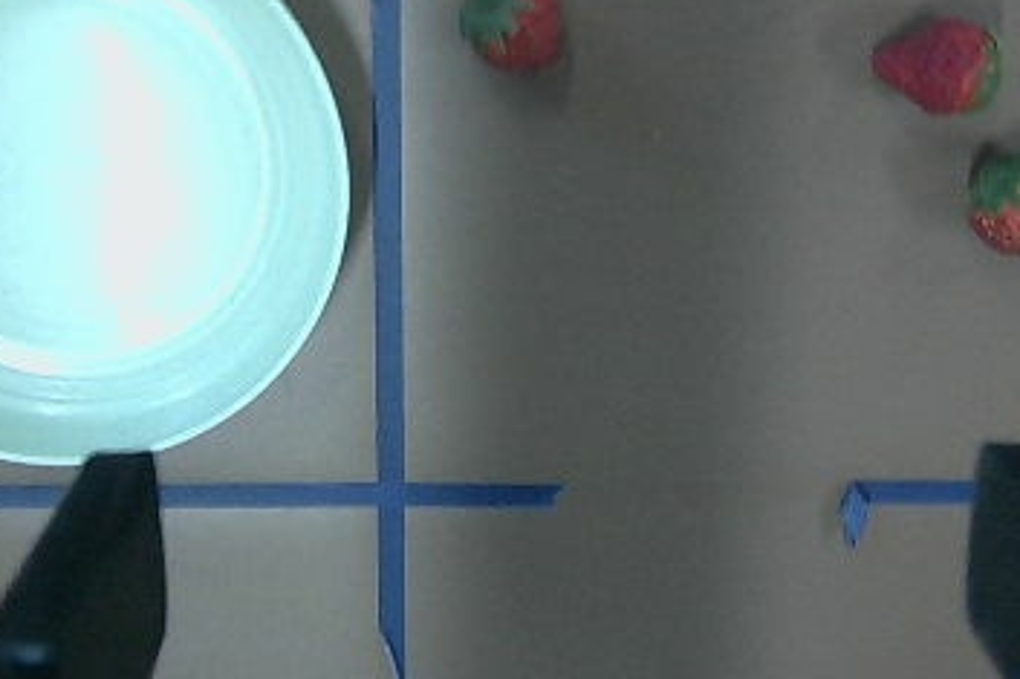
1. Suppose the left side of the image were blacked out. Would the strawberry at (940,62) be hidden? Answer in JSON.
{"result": "no"}
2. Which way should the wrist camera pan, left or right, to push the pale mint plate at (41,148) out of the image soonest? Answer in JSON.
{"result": "right"}
